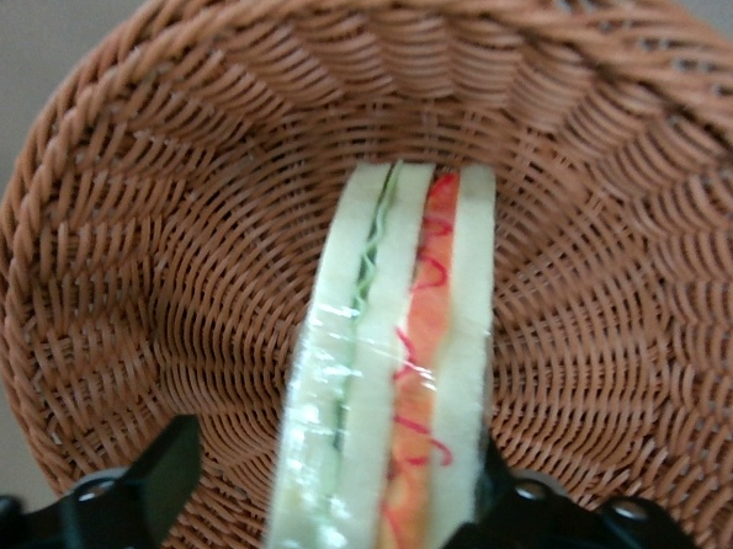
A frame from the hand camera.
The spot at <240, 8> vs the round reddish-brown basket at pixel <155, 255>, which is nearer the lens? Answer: spot at <240, 8>
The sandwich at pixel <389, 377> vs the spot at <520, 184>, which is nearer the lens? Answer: sandwich at pixel <389, 377>
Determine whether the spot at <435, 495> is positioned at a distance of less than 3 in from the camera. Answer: Nope
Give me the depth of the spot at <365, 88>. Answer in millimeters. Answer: 159
